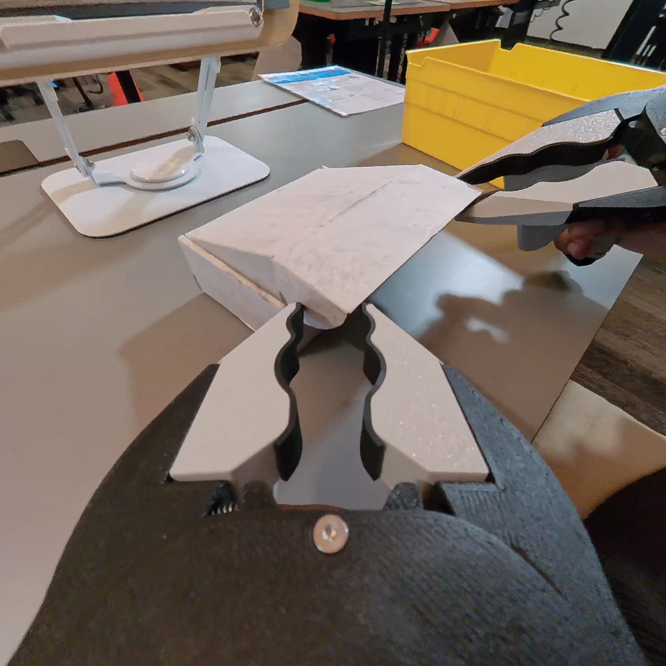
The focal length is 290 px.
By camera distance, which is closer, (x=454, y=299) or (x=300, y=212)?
(x=300, y=212)

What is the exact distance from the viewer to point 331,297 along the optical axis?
134 millimetres

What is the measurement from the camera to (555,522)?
0.055 metres

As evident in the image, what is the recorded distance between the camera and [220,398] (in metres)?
0.082

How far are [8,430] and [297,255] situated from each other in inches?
7.92

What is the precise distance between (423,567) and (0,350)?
0.297 metres

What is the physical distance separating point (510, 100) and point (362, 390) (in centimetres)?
35.7

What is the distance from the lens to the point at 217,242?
0.596 feet

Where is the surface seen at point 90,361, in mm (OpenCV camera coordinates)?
(-168, 20, 205)

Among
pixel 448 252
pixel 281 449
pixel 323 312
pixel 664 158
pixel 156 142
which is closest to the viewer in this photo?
pixel 281 449

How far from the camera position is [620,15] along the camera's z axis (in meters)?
4.151

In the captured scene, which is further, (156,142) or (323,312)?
(156,142)

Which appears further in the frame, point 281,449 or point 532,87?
point 532,87

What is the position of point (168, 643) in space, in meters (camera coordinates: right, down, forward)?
(-0.022, 0.042, 0.039)

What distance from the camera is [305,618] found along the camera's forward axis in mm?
41

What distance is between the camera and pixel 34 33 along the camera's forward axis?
7.12 inches

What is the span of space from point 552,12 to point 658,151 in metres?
6.839

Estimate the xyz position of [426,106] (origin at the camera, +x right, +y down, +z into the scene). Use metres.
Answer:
(0.126, -0.304, 0.393)

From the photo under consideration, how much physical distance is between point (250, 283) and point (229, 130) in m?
0.425

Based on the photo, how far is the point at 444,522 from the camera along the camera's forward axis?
51 mm

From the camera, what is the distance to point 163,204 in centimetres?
32.3

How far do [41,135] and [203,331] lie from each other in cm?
47.8

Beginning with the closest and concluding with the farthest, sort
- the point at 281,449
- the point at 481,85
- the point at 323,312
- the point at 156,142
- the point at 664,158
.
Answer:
the point at 281,449 < the point at 323,312 < the point at 664,158 < the point at 481,85 < the point at 156,142
